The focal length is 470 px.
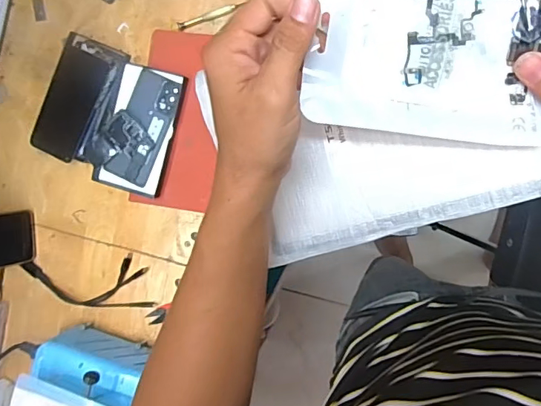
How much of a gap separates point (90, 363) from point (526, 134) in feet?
1.932

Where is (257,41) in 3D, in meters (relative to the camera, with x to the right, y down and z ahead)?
(-0.007, -0.096, 0.268)

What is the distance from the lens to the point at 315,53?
0.270 metres

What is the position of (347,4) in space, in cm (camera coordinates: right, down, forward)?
(4.5, -11.5, 25.4)

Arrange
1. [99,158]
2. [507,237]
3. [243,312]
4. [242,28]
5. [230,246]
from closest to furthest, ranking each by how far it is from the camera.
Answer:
[242,28] → [230,246] → [243,312] → [507,237] → [99,158]

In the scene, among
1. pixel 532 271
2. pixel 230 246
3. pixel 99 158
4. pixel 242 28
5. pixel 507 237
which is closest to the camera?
pixel 242 28

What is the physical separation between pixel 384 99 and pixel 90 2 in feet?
1.860

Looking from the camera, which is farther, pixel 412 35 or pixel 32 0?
pixel 32 0

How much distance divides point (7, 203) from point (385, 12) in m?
0.687

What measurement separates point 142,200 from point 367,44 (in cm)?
49.5

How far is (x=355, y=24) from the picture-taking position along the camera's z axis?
10.19 inches

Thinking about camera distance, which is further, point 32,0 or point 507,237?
point 32,0

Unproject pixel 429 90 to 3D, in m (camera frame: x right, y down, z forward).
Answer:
(0.099, -0.069, 0.274)

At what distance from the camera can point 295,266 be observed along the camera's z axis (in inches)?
50.25

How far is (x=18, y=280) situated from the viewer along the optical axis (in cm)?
76.0

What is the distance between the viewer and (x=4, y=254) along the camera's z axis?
3.805ft

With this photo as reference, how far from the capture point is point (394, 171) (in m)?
0.325

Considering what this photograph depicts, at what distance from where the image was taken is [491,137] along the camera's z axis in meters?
0.281

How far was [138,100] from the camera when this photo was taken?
2.198ft

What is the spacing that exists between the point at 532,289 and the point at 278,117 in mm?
415

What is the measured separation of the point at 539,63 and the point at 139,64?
21.66 inches

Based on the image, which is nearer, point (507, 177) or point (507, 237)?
point (507, 177)

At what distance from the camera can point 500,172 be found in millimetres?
298
